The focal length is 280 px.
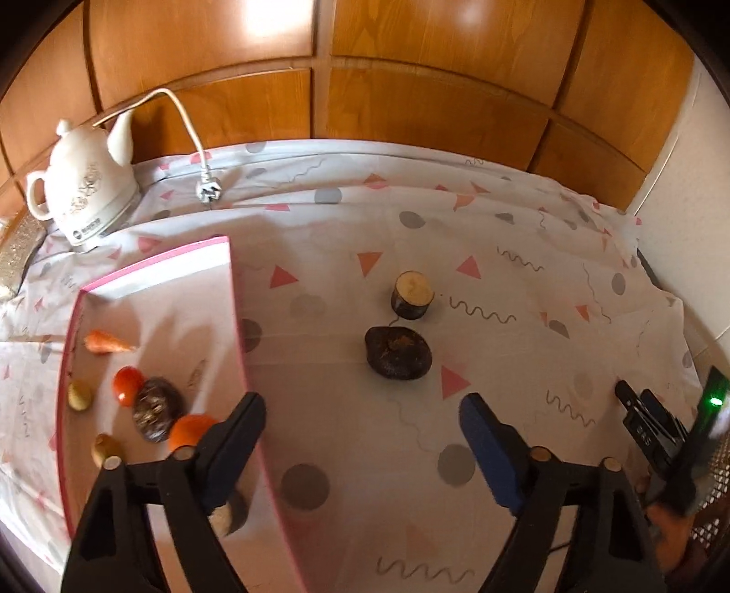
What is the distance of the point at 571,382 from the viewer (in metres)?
0.211

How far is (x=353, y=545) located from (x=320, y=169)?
15.51 inches

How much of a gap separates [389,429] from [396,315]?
0.311 ft

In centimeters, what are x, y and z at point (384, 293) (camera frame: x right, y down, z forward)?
(1.9, -2.2, 24.2)

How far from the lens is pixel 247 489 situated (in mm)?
141

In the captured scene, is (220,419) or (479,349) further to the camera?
(479,349)

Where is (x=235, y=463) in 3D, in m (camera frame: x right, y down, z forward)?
(-0.042, 0.048, 0.076)

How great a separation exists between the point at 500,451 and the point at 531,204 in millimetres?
440

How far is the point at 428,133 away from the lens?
1.165ft

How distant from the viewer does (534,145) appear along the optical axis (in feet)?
1.163

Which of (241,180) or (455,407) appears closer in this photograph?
(455,407)

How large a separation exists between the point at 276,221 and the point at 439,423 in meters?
0.241

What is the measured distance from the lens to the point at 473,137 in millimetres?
357

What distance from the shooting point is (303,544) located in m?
0.128

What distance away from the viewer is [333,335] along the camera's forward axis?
21.3cm

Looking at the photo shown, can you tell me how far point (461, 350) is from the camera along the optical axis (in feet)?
0.720

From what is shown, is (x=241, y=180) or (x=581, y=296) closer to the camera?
(x=581, y=296)

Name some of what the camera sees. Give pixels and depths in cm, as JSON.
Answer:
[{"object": "dark fruit", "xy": [398, 352], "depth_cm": 18.4}, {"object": "pink tray", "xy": [237, 319], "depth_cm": 17.9}, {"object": "patterned cloth", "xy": [502, 219], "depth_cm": 31.8}]
